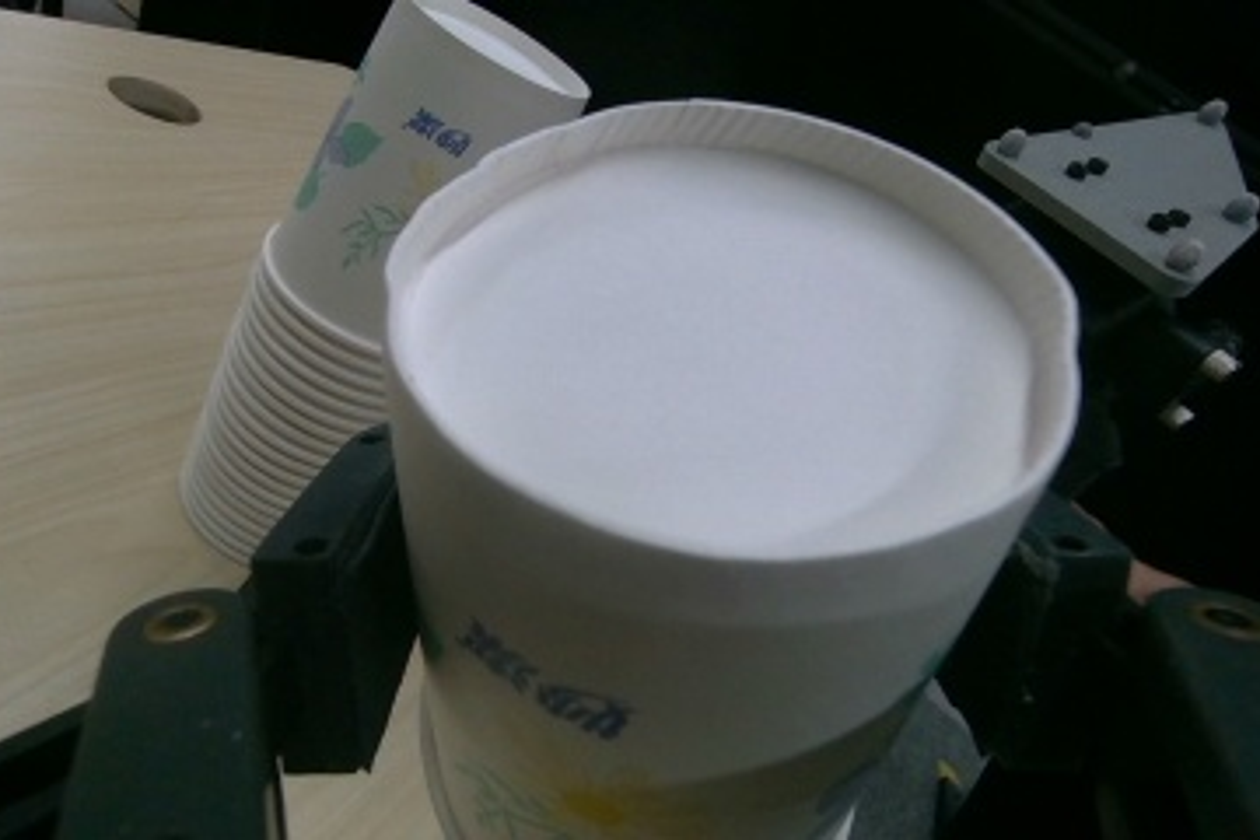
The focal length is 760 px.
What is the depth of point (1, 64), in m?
0.386
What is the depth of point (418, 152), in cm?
18.2
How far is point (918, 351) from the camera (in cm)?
6.7
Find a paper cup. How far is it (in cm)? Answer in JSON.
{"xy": [733, 341], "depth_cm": 6.7}
